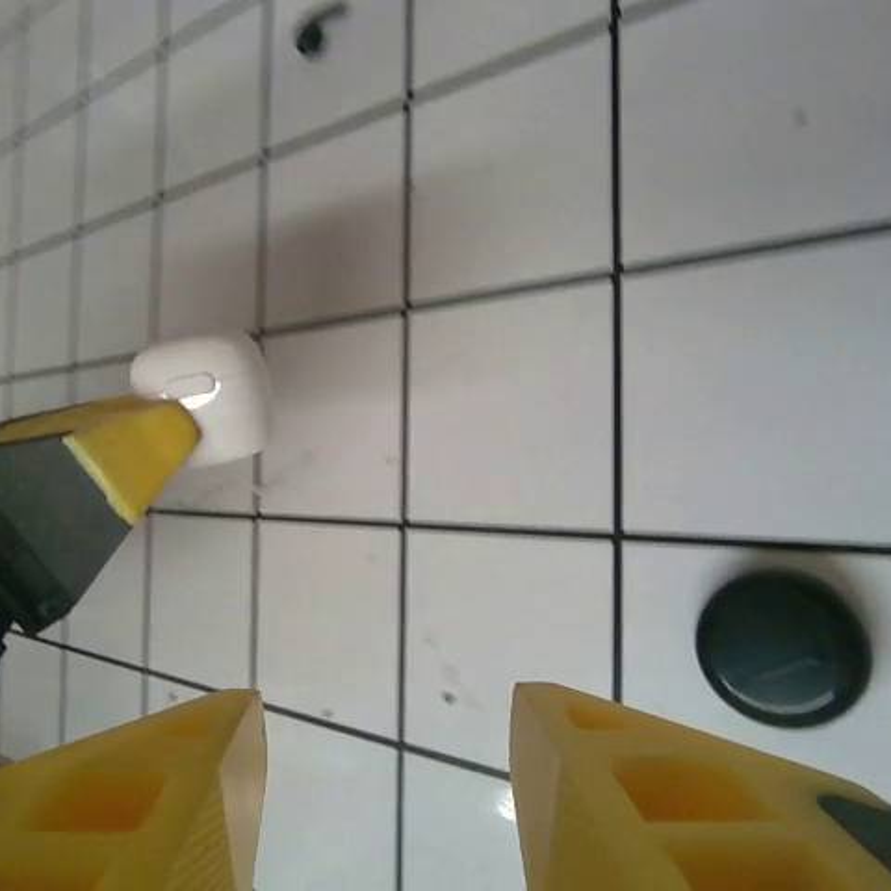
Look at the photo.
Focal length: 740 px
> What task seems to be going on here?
Gripping or moving a small white case
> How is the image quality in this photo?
Somewhat soft and grainy
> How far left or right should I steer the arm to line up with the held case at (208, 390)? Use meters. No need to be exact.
0.05 to the left
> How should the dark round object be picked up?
Grip it gently by its edges
